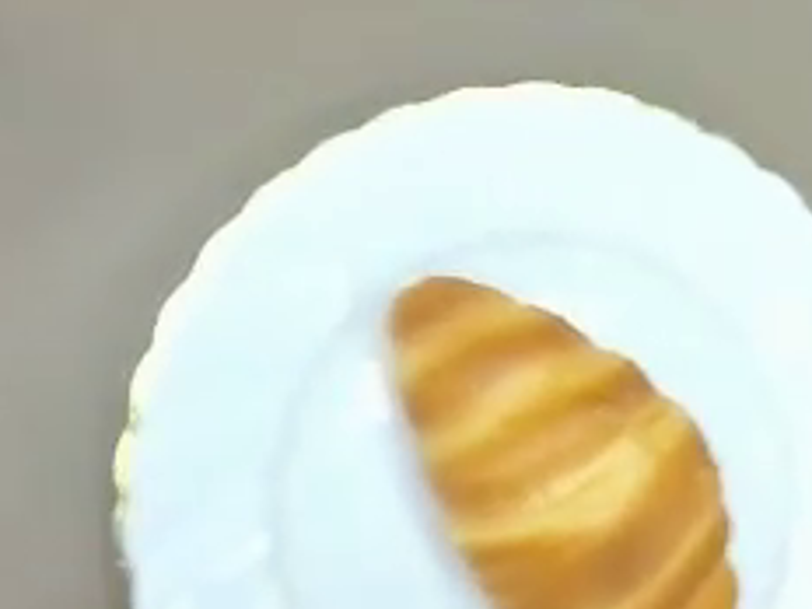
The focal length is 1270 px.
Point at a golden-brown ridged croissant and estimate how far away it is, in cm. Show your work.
Pixel: (575, 484)
Edge pixels: (470, 564), (705, 446)
Span in pixels = √((705 - 470)² + (564 - 446)²) = 263 px
True span ≈ 6.5 cm
Distance = focal length × true span / span in pixels = 1270 × 6.5 / 263 = 31.4 cm
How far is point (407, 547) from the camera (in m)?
0.332
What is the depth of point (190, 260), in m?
0.334
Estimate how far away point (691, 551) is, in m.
0.306
